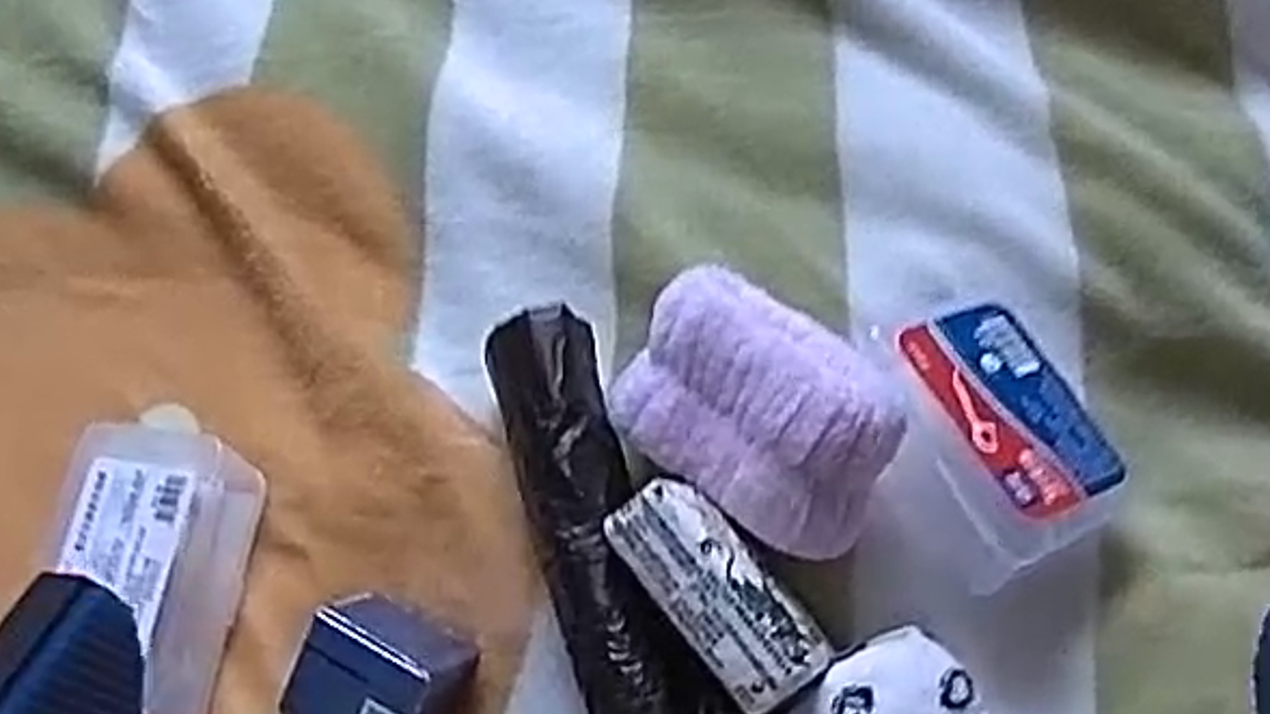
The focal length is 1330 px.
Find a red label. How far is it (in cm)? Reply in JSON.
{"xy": [1005, 443], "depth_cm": 33.9}
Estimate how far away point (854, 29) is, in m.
0.449
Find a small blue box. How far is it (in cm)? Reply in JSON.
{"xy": [380, 676], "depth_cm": 32.6}
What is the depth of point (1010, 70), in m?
0.427
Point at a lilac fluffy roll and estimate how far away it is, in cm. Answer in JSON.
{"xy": [770, 408], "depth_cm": 33.3}
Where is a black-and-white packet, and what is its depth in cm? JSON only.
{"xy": [712, 583], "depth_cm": 31.6}
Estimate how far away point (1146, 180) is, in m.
0.396
